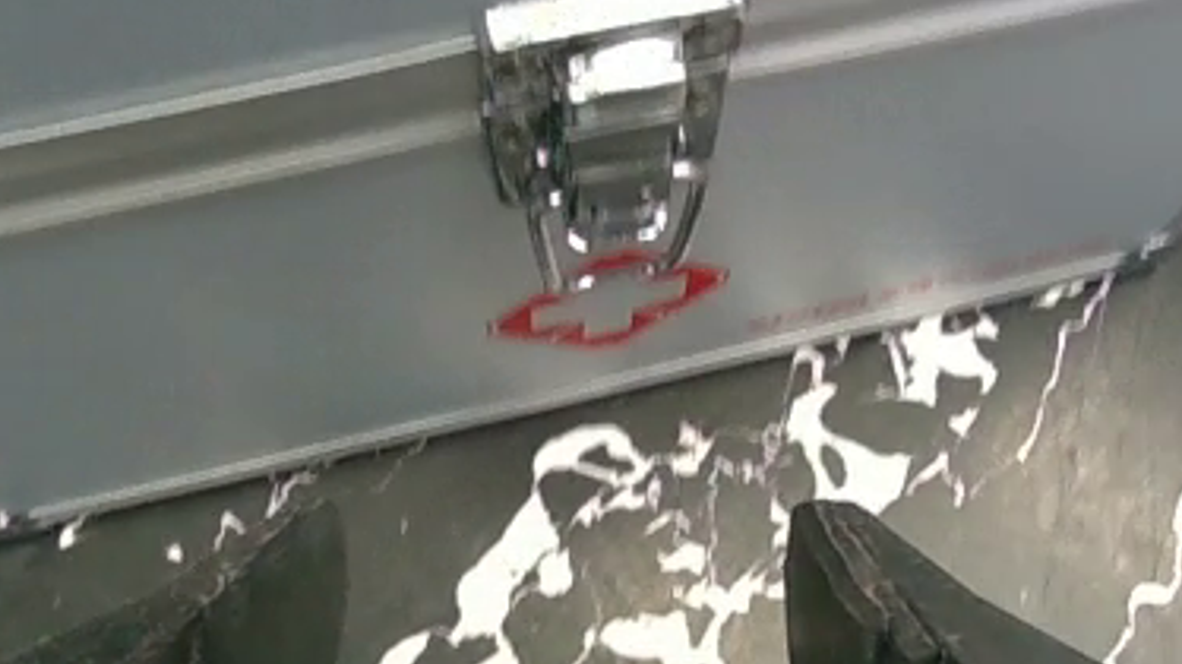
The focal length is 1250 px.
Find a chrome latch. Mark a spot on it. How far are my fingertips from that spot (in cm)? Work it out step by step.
Where the fingertips would meet: at (563, 522), depth ≈ 14.9 cm
Chrome latch: at (605, 77), depth ≈ 13.1 cm
Ahead = object depth - fingertip depth = 13.1 - 14.9 = -1.8 cm
Right of the fingertips ≈ 0.5 cm
Down from the fingertips ≈ -4.9 cm
Distance = √(ahead² + right² + down²) = √((-1.8)² + 0.5² + (-4.9)²) = 5.2 cm
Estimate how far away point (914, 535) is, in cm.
24.4
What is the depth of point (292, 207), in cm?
15.2
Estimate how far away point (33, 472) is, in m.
0.211
